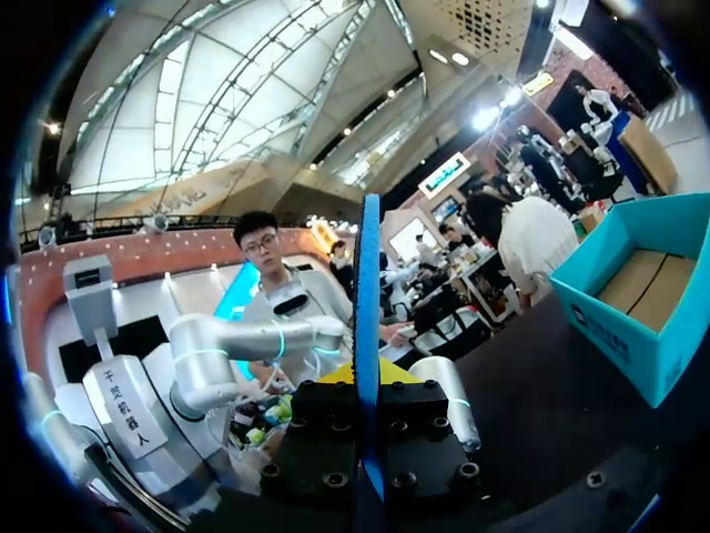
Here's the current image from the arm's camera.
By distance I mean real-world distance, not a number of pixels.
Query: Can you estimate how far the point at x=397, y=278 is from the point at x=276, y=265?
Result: 2.48m
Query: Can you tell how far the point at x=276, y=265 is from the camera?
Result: 0.91m
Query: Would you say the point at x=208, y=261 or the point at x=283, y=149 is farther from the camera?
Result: the point at x=283, y=149
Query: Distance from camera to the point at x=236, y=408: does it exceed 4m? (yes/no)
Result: no
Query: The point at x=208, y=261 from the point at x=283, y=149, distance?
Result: 3.27m
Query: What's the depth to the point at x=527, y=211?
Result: 0.83m
